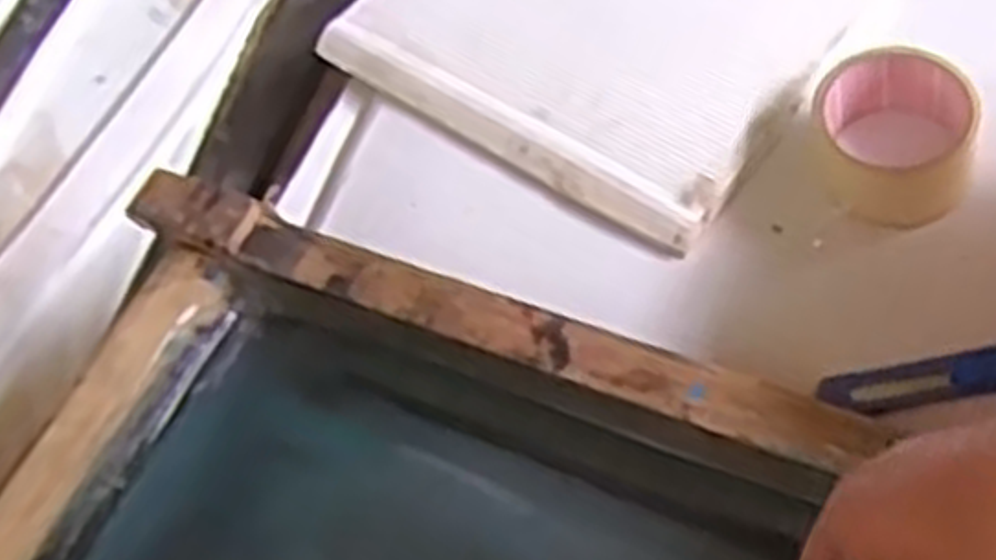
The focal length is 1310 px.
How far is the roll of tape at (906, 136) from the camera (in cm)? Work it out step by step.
Opposite edges: (895, 45), (896, 229)
Actual size ≈ 10.1 cm
Size in pixels = √((896 - 895)² + (229 - 45)²) = 184 px
Depth = focal length · actual size / size in pixels = 1310 · 10.1 / 184 = 71.9 cm
